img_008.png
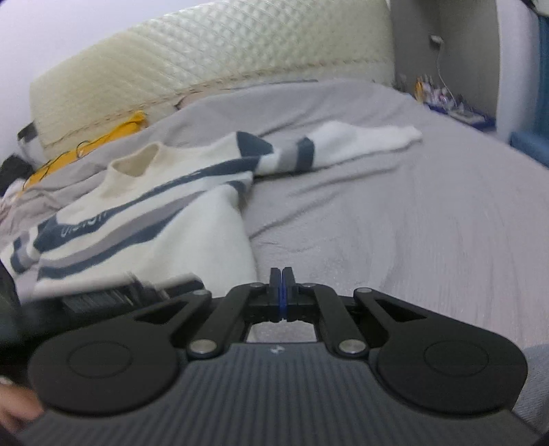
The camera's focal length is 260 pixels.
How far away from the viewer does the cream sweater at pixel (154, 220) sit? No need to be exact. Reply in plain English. From the lens, the cream sweater at pixel (154, 220) is about 34 cm away.
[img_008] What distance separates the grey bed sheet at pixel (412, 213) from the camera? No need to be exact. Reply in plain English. The distance between the camera and the grey bed sheet at pixel (412, 213) comes out to 34 cm.
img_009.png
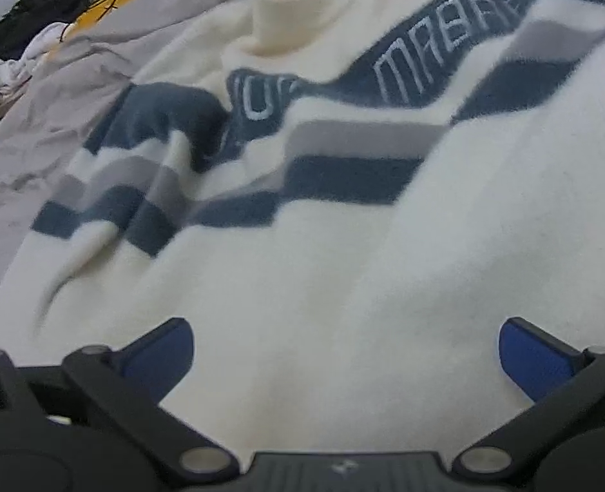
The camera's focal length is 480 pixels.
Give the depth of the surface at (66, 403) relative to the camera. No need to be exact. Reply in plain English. As far as I can tell, the surface at (66, 403) is 8 cm from the camera.
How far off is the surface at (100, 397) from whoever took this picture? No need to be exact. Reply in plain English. The surface at (100, 397) lies at roughly 7 cm from the camera.
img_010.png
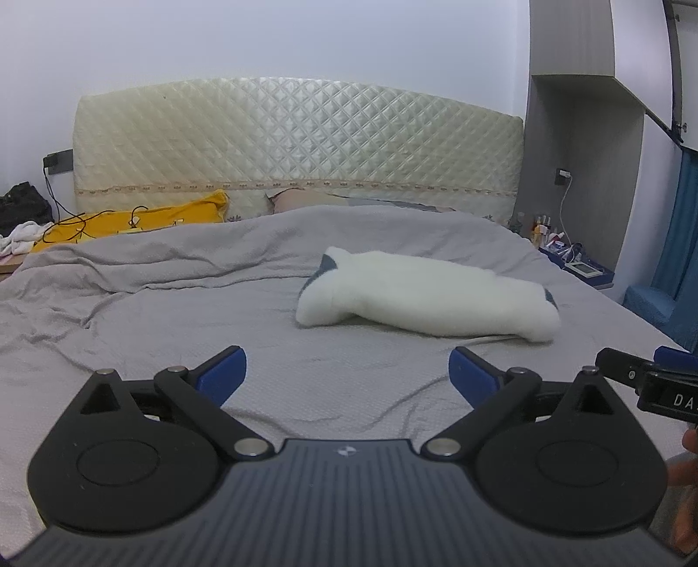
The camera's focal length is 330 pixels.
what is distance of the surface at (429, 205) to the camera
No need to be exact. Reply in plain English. Measured from the camera, the surface at (429, 205) is 119 cm away.
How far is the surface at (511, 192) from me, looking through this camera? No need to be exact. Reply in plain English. Relative to the camera, the surface at (511, 192) sits at a depth of 129 cm.
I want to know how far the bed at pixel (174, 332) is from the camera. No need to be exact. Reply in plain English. The bed at pixel (174, 332) lies at roughly 50 cm from the camera.
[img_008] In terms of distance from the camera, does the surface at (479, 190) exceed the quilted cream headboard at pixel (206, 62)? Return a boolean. False
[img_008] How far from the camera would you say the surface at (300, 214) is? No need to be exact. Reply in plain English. The depth of the surface at (300, 214) is 36 cm.
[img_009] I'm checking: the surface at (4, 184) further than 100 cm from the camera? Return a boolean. False
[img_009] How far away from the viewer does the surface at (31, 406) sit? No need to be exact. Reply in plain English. The camera sees the surface at (31, 406) at a depth of 7 cm.
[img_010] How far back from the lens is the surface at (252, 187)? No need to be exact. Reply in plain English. The picture puts the surface at (252, 187) at a depth of 102 cm.
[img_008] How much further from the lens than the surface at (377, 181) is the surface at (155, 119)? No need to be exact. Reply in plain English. Along the optical axis, the surface at (155, 119) lies beyond the surface at (377, 181) by 42 cm.
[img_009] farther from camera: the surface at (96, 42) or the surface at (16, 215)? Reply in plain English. Between the surface at (16, 215) and the surface at (96, 42), the one that lies farther from the camera is the surface at (96, 42).
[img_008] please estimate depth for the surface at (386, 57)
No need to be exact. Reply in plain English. The camera is separated from the surface at (386, 57) by 92 cm.
